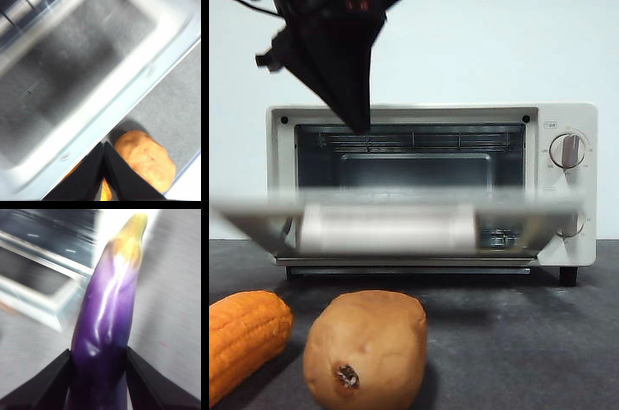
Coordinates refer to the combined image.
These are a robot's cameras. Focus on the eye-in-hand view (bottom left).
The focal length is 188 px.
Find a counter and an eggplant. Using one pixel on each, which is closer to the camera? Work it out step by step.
Counter: at (181, 313), depth ≈ 43.2 cm
Eggplant: at (104, 330), depth ≈ 9.8 cm
Compare the depths: 9.8 < 43.2
Answer: eggplant
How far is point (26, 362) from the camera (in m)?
0.350
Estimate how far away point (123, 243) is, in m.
0.106
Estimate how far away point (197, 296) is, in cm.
45.8
